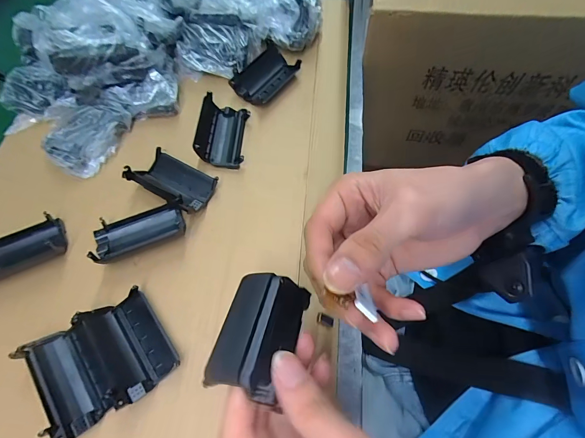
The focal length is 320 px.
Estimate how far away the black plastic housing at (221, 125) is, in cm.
32.2
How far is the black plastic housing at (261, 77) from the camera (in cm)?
35.4
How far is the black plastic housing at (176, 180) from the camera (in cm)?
29.3
